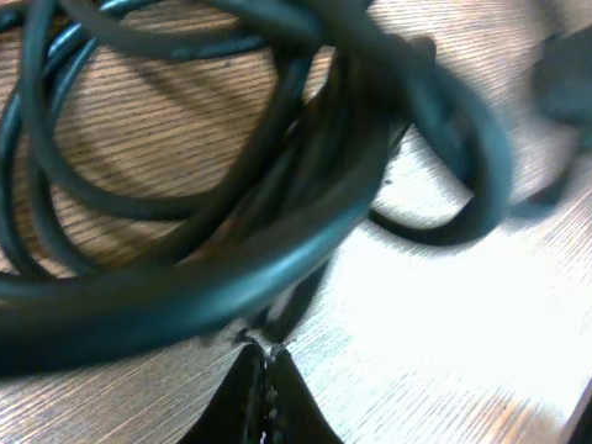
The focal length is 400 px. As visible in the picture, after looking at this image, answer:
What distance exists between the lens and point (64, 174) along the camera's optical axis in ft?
0.350

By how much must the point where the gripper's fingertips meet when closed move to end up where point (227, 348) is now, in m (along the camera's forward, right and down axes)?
(0.058, -0.019, 0.015)

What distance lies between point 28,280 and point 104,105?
0.056 m

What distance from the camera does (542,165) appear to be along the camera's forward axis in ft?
1.112

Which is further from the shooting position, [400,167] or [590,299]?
[590,299]

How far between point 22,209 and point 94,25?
0.055 metres

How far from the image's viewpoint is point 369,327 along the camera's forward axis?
0.206 metres

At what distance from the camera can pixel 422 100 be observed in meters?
0.082

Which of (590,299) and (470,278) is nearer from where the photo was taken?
(470,278)

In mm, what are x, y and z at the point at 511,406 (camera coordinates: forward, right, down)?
(321, 168, 144)

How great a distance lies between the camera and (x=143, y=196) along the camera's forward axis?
0.129 metres

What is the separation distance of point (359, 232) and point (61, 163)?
5.31 inches

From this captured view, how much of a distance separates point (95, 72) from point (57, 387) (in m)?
0.097

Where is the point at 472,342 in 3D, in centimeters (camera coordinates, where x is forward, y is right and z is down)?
(27.7, 11.9, 8.1)

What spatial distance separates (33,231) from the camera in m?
0.109

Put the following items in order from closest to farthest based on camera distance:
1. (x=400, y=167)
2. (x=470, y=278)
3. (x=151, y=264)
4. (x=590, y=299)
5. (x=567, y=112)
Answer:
(x=567, y=112) → (x=151, y=264) → (x=400, y=167) → (x=470, y=278) → (x=590, y=299)

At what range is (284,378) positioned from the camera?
0.074m

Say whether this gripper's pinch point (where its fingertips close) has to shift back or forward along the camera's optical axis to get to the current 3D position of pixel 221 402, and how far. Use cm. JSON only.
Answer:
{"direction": "back", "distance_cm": 3.1}

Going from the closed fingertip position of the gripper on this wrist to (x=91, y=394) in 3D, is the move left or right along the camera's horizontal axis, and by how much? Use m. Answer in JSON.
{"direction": "left", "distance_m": 0.057}

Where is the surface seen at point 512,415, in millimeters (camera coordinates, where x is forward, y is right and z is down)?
(323, 170, 152)

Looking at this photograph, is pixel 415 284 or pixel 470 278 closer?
pixel 415 284

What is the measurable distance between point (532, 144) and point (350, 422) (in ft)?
0.844

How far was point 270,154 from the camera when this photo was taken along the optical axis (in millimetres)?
129

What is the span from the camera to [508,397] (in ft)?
1.045

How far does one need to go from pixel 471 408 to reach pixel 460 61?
0.753ft

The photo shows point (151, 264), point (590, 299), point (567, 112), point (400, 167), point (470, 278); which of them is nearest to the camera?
point (567, 112)

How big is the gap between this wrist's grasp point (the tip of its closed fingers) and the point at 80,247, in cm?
6.8
